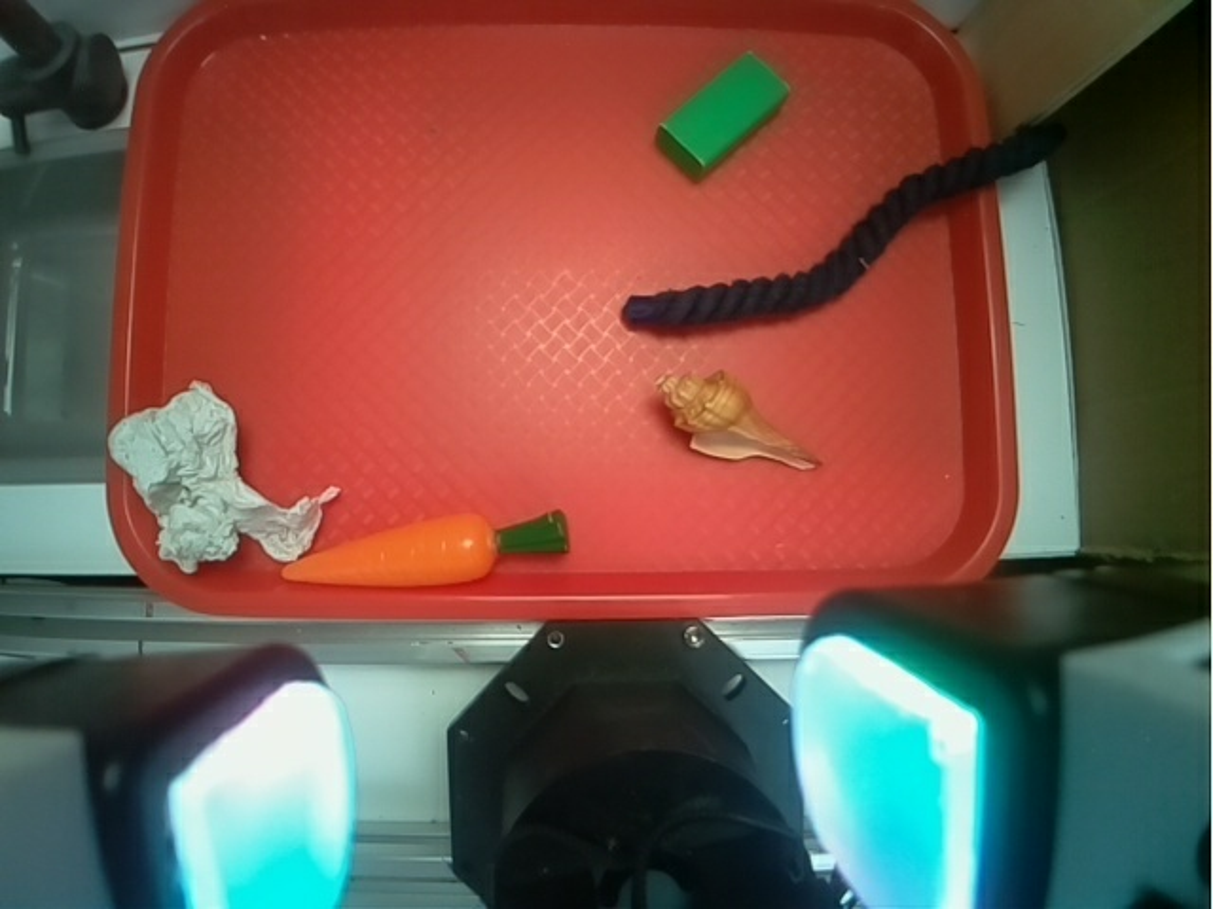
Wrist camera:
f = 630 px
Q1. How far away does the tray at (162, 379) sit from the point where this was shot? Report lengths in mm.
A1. 280 millimeters.

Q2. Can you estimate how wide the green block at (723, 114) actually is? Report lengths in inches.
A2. 1.3 inches.

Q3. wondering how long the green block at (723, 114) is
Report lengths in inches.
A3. 2.6 inches.

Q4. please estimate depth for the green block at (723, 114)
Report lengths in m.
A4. 0.282 meters.

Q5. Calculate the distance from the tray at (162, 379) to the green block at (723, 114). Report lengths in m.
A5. 0.287 meters.

